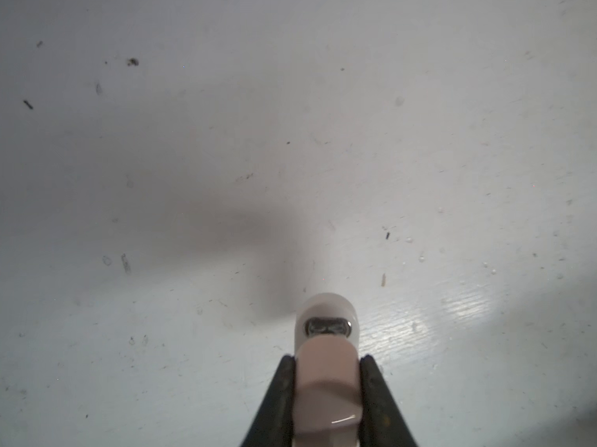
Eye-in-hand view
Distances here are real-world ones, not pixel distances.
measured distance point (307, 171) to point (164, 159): 8 cm.
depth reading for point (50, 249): 17 cm.
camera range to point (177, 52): 16 cm.
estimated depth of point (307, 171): 16 cm.
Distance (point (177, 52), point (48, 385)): 20 cm.
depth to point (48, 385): 18 cm.
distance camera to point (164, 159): 16 cm.
